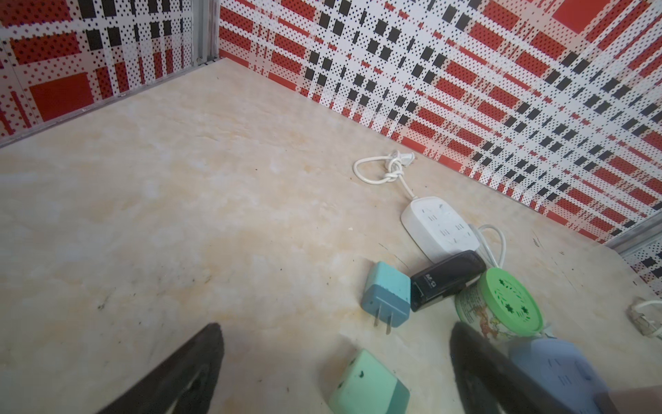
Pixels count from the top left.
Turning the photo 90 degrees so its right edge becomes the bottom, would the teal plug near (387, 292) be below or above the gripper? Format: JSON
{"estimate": "below"}

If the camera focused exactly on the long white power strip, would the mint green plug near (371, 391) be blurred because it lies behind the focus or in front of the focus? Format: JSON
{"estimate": "in front of the focus"}

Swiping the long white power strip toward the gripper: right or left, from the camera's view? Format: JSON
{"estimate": "left"}

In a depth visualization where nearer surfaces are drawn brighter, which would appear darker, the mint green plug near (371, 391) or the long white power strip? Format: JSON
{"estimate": "the long white power strip"}

